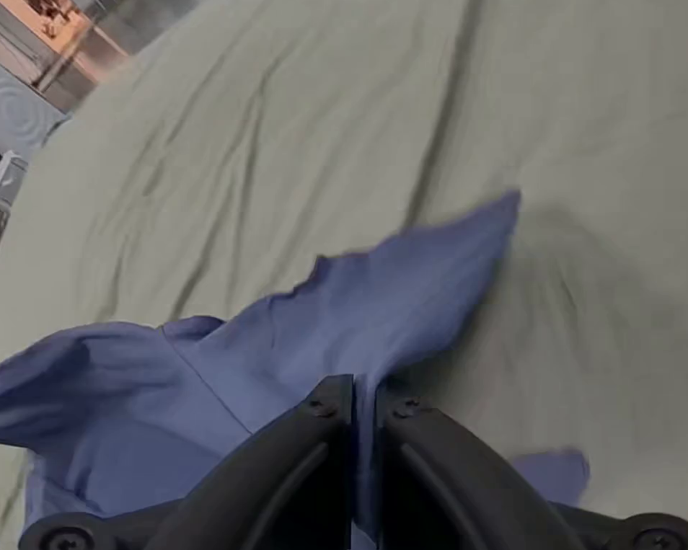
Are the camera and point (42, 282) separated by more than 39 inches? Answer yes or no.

No.

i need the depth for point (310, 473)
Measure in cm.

Approximately 7.6 centimeters.

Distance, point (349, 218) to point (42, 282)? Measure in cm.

Approximately 63.4 centimeters.

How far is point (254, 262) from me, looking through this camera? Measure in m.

Approximately 0.370 meters.

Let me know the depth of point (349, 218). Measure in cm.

Approximately 33.6 centimeters.

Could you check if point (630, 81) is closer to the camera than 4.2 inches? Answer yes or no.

No.

